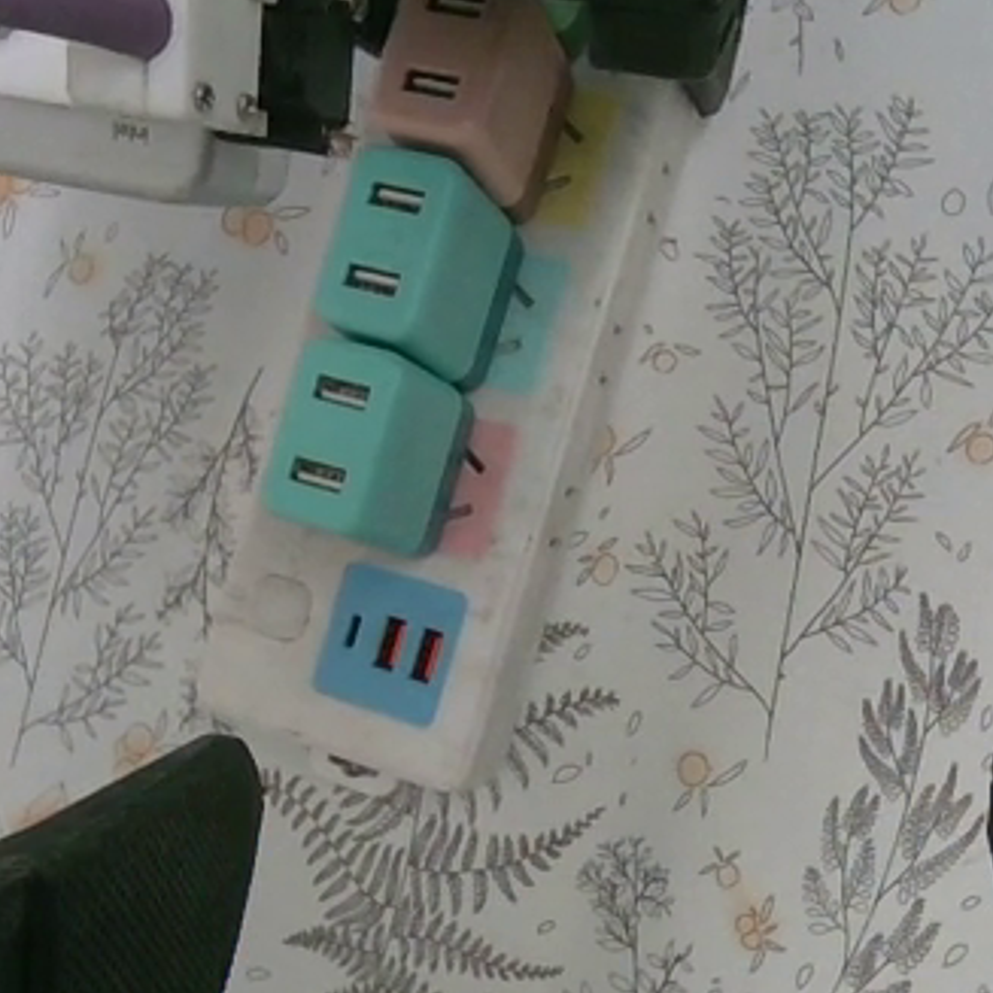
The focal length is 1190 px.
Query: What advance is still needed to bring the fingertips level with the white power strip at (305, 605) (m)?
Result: 0.111 m forward.
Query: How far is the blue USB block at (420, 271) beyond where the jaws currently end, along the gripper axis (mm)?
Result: Roughly 131 mm ahead of the tips.
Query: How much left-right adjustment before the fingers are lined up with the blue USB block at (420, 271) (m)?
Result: It comes to 0.042 m left.
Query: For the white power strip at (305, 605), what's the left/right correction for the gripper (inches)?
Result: Approximately 3.1 in left.
